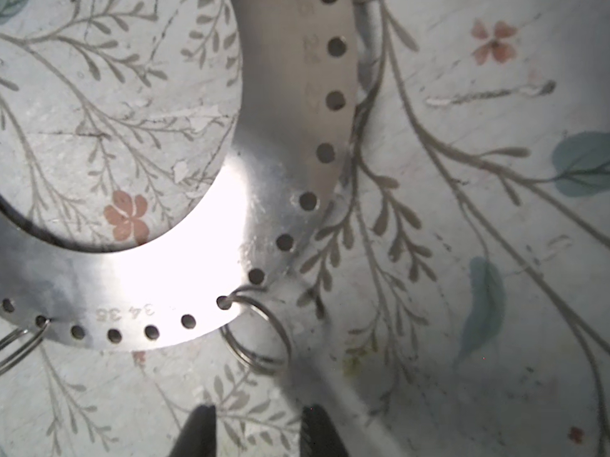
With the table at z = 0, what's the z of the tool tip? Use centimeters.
2.3
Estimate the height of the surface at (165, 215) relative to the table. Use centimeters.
0.0
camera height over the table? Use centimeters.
11.0
